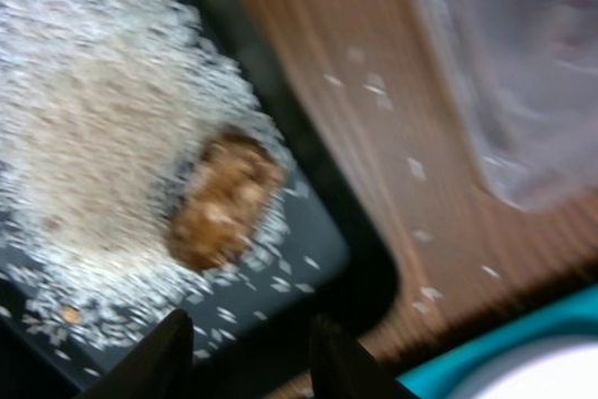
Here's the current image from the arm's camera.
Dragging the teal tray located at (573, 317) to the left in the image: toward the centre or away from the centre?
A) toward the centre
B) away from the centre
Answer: A)
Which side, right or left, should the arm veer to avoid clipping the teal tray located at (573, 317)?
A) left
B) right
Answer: A)
